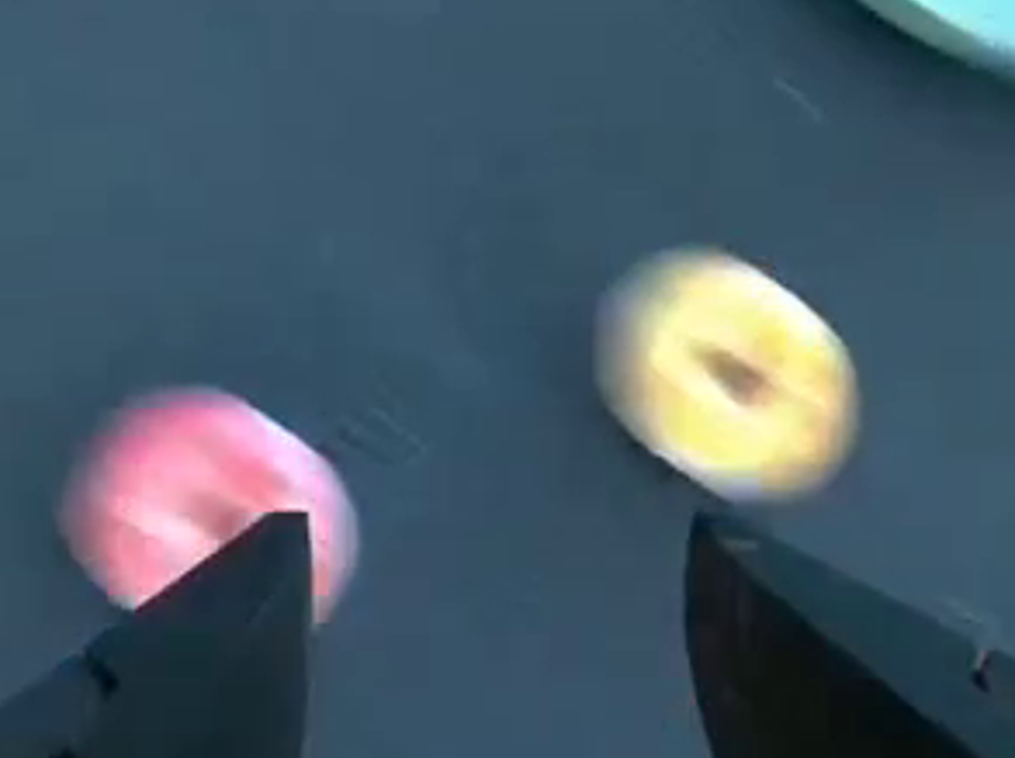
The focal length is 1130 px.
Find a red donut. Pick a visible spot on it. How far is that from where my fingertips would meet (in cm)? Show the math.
Where the fingertips would meet: at (503, 556), depth ≈ 10.9 cm
Red donut: at (185, 496), depth ≈ 22.7 cm
Ahead = object depth - fingertip depth = 22.7 - 10.9 = 11.8 cm
Right of the fingertips ≈ -5.3 cm
Down from the fingertips ≈ 0.8 cm
Total distance = √(ahead² + right² + down²) = √(11.8² + (-5.3)² + 0.8²) = 13.0 cm
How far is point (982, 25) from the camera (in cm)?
27.4
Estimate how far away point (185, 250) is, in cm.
25.9
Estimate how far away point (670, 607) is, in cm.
25.1
